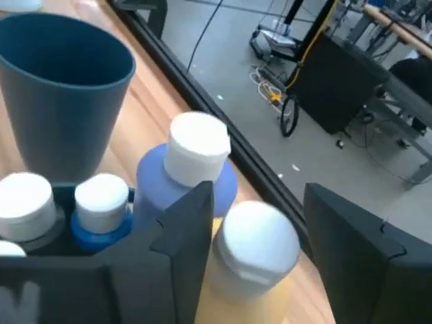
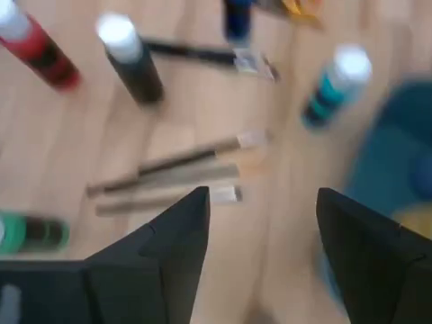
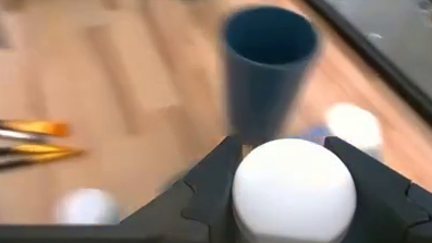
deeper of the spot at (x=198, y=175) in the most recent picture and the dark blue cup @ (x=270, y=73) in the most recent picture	dark blue cup @ (x=270, y=73) in the most recent picture
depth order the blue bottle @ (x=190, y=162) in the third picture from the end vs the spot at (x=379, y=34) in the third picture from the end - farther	spot at (x=379, y=34) in the third picture from the end
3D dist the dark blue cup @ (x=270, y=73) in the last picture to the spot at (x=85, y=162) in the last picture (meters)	0.20
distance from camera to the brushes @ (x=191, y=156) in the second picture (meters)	0.29
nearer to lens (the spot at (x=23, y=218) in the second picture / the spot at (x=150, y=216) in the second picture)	spot at (x=23, y=218) in the second picture
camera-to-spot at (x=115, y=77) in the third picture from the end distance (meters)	0.24
